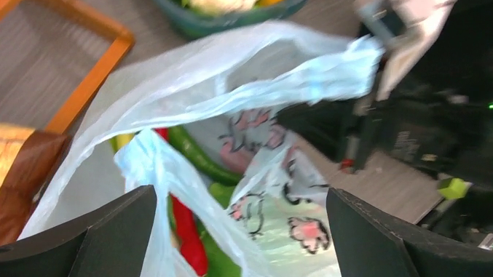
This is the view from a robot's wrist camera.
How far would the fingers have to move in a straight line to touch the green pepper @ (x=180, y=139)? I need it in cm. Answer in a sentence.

The green pepper @ (x=180, y=139) lies roughly 26.7 centimeters from the fingertips.

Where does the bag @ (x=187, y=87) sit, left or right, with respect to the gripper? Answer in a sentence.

To bring the tool in line with the bag @ (x=187, y=87), nudge it left.

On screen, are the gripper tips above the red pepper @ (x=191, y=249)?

Yes.

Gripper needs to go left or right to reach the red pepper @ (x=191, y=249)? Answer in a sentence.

Relative to my fingers, the red pepper @ (x=191, y=249) is on my left.

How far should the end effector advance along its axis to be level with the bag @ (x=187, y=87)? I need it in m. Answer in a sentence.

Only counting the approach direction, the bag @ (x=187, y=87) is forward of the fingertip plane by 0.078 meters.

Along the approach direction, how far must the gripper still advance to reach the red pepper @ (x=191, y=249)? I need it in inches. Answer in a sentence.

Moving straight along its axis, the tool tip reaches the level of the red pepper @ (x=191, y=249) after 2.2 inches.

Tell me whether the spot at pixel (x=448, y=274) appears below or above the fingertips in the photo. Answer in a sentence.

In the photo, the spot at pixel (x=448, y=274) is below the fingertips.

